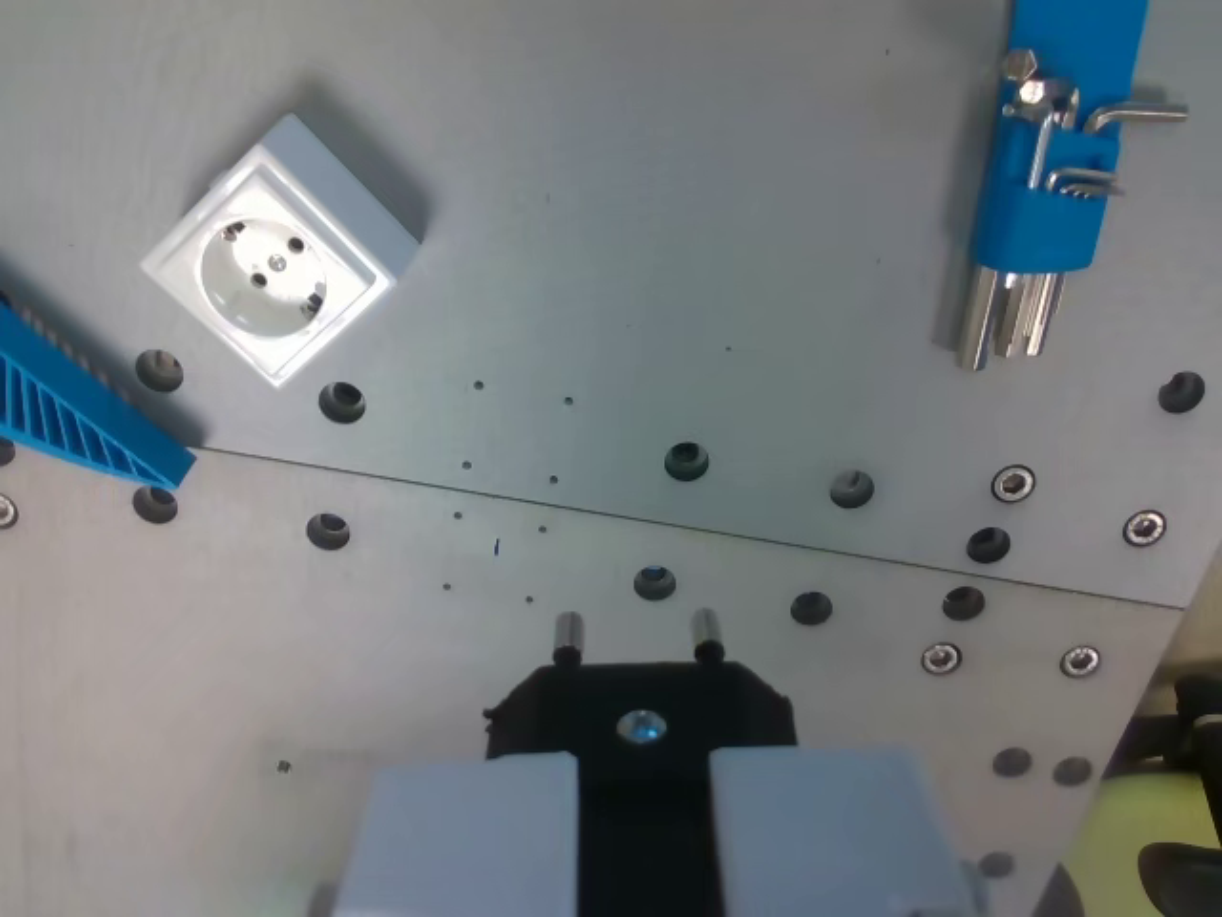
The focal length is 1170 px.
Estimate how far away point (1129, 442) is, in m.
0.470
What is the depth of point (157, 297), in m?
0.440
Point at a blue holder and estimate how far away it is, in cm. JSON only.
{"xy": [1049, 134], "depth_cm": 39.4}
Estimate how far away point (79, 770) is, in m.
0.544
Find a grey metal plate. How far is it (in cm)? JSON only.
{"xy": [726, 247], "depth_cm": 43.2}
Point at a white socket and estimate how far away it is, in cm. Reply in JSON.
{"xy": [281, 270], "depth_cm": 40.1}
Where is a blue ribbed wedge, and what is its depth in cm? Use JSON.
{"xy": [77, 413], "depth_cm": 42.4}
